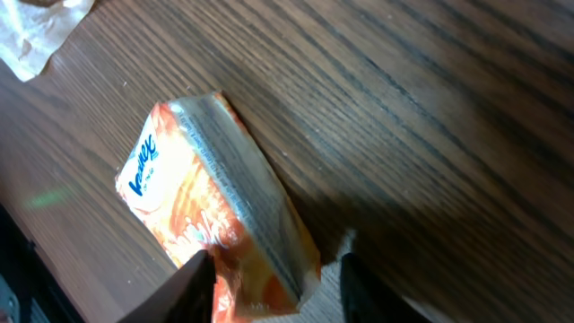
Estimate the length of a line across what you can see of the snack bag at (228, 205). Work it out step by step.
Physical size ≈ 4.6 cm
Edges: (165, 250), (274, 174)
Size in pixels = √((274 - 165)² + (250 - 174)²) = 133 px
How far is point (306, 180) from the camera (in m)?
0.10
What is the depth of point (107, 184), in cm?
17.1
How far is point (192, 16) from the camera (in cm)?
10.4
